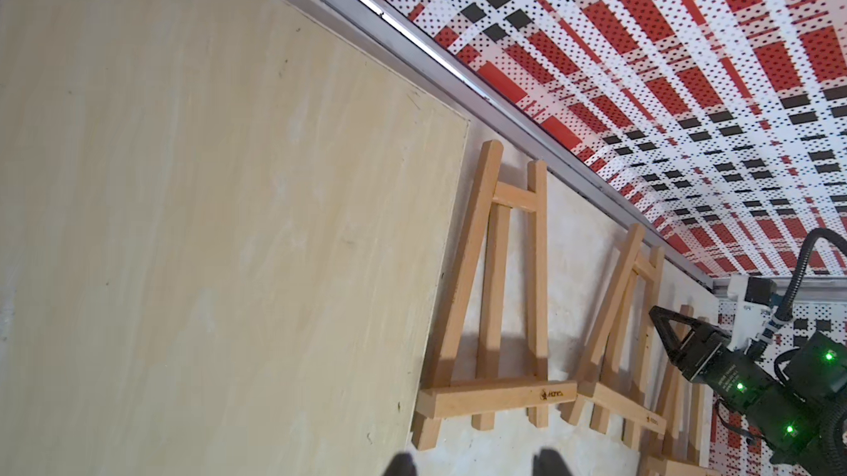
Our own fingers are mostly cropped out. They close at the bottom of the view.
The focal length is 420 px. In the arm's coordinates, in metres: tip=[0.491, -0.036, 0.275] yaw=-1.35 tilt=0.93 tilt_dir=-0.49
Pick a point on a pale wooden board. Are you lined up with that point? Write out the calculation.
Pale wooden board: at (151, 304)
Where the gripper would land if lowered straight down: (229, 374)
Gap right in the picture ≈ -0.046 m
Gap up in the picture ≈ 0.041 m
Picture right, in the arm's axes = (cos(yaw), sin(yaw)) = (cos(-1.35), sin(-1.35)) = (0.219, -0.976)
Picture up, in the arm's axes = (-sin(yaw), cos(yaw)) = (0.976, 0.219)
Move = gap right × picture right + gap up × picture up = -0.046 × (0.219, -0.976) + 0.041 × (0.976, 0.219) = (0.030, 0.054) m
New position = tip + move = (0.491, -0.036) + (0.030, 0.054) = (0.521, 0.018) m
Distance to move = √(0.030² + 0.054²) = 0.062 m
Lined up (within 0.02 m)? 0.062 ≥ 0.02, so no
